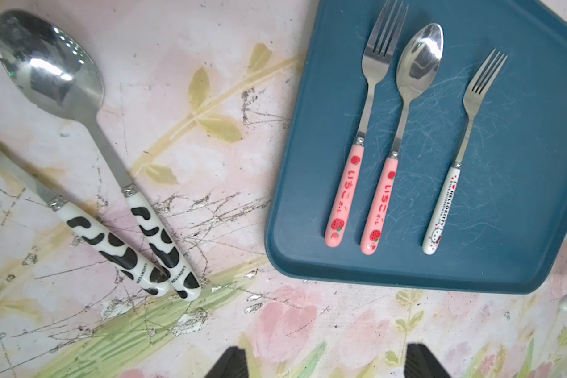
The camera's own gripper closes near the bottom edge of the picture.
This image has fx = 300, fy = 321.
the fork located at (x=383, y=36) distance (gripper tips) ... 21.1 centimeters.
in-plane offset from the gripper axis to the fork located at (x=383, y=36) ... 4.3 centimeters right; 8.5 centimeters up.
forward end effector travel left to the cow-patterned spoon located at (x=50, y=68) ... 10.1 centimeters.
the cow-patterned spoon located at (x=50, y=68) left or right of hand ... Left.
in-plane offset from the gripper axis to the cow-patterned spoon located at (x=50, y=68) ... 14.1 centimeters left; 7.2 centimeters up.
